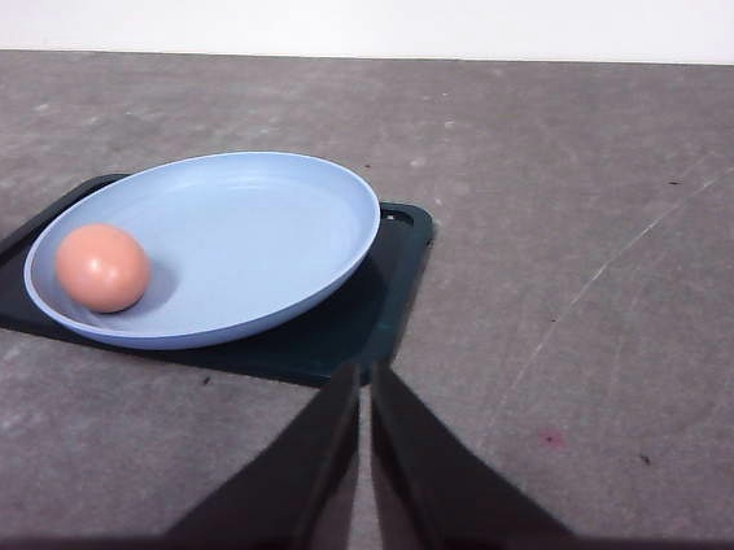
How wide should I open the fingers to get around the egg at x=101, y=265? 5.0 cm
From where this photo was taken, how far away is the black tray? 30.7 cm
Which lies at the greater depth: the blue plate or the egg at x=101, y=265? the blue plate
